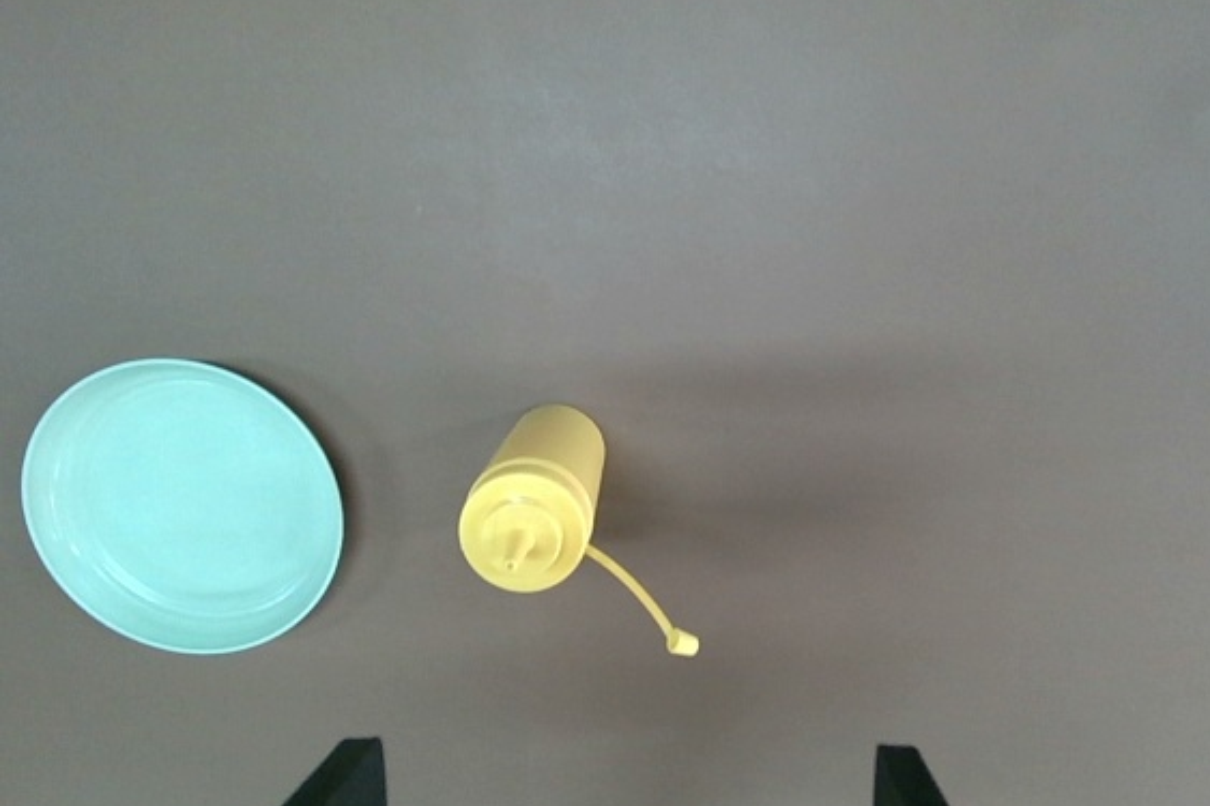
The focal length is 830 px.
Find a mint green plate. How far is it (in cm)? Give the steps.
Location: (183, 510)
Endpoints: (69, 391), (298, 621)
Apparent size = sqrt((298 - 69)^2 + (621 - 391)^2) = 325 px
Physical size ≈ 19.8 cm
Depth = focal length * physical size / apparent size = 830 * 19.8 / 325 = 50.6 cm
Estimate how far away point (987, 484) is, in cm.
57.9
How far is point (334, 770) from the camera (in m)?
0.135
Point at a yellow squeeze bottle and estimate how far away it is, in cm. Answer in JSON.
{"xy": [527, 514], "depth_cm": 39.1}
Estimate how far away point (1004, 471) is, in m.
0.577
